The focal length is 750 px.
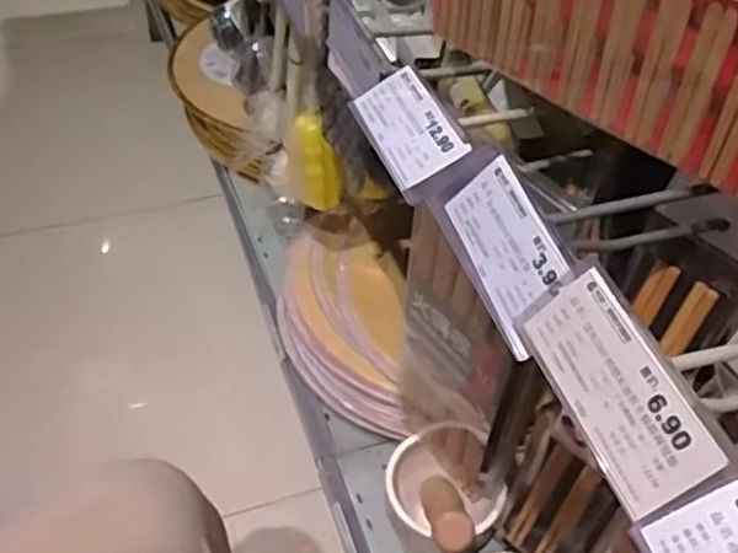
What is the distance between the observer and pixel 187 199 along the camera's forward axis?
1340 mm

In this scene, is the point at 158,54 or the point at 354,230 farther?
the point at 158,54

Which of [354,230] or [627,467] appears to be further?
[354,230]

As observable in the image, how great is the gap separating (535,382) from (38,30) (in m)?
1.461

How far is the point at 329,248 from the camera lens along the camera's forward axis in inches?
38.01

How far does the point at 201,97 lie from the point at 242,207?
0.790 ft

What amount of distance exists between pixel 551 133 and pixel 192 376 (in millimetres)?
865

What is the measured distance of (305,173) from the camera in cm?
87.1

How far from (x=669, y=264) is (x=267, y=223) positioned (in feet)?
2.222

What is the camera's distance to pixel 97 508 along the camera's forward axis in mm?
422

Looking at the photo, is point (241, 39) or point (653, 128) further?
point (241, 39)

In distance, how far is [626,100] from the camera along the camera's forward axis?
364 mm

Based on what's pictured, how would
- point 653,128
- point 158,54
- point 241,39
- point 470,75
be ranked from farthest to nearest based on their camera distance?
1. point 158,54
2. point 241,39
3. point 470,75
4. point 653,128

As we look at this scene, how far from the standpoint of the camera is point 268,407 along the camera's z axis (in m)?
1.239

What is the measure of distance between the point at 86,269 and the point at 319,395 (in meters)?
0.619

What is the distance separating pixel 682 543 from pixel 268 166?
83.4cm

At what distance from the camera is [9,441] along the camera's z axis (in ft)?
3.793

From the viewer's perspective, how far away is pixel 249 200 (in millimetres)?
1058

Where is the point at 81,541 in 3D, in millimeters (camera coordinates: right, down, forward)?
(-155, 143, 404)

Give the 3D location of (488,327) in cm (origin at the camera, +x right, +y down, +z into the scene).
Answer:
(8.4, 3.6, 52.3)

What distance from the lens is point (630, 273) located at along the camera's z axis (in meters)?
0.449

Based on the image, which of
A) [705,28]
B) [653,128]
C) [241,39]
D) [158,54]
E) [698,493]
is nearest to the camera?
[698,493]

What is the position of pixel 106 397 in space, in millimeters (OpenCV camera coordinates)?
(-428, 198, 1224)
